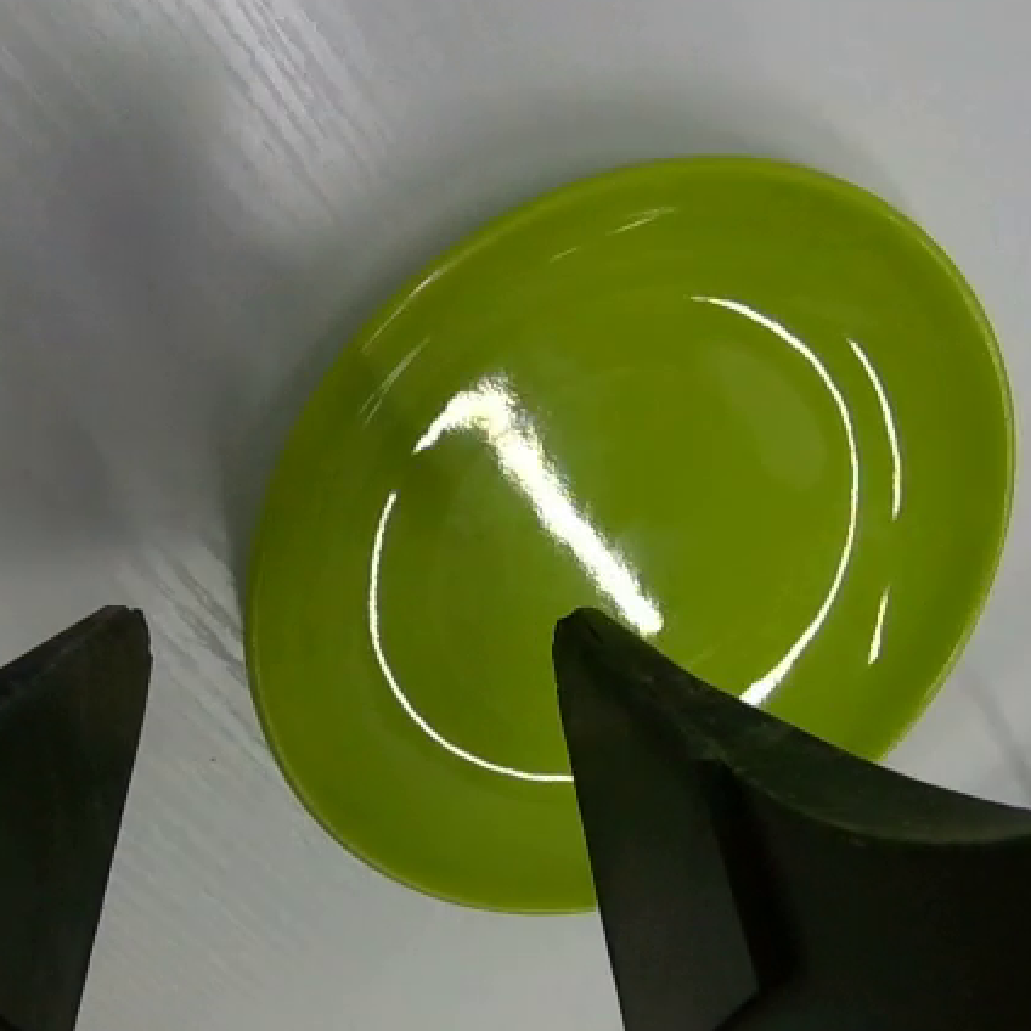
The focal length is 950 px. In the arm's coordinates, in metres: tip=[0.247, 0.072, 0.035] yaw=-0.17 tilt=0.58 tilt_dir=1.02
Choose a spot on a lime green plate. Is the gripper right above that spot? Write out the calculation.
Lime green plate: at (691, 399)
Spot straight below the gripper: (334, 588)
Offset right in the picture ≈ 0.066 m
Offset up in the picture ≈ 0.028 m
Picture right, in the arm's axes = (cos(yaw), sin(yaw)) = (cos(-0.17), sin(-0.17)) = (0.986, -0.169)
Picture up, in the arm's axes = (-sin(yaw), cos(yaw)) = (0.169, 0.986)
Move = offset right × picture right + offset up × picture up = 0.066 × (0.986, -0.169) + 0.028 × (0.169, 0.986) = (0.070, 0.016) m
Target = tip + move = (0.247, 0.072) + (0.070, 0.016) = (0.317, 0.088) m
Length of the move = √(0.070² + 0.016²) = 0.072 m
Lined up (within 0.02 m)? 0.072 ≥ 0.02, so no
